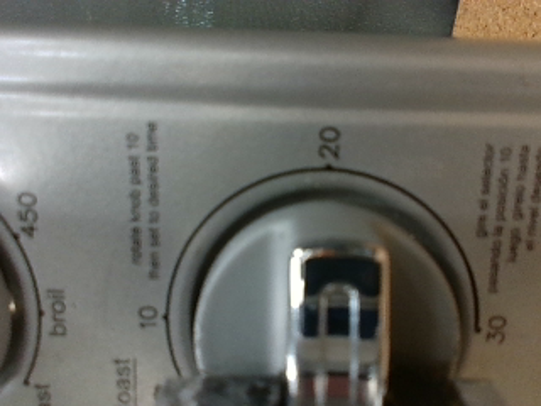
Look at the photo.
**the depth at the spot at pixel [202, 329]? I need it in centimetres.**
7.0 centimetres

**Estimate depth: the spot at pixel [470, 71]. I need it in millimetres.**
66 millimetres

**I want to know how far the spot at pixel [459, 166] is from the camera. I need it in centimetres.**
6.8 centimetres

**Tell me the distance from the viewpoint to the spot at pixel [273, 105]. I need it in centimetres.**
6.6 centimetres

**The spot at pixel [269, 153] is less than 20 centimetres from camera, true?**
yes

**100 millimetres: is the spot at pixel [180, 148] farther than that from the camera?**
no

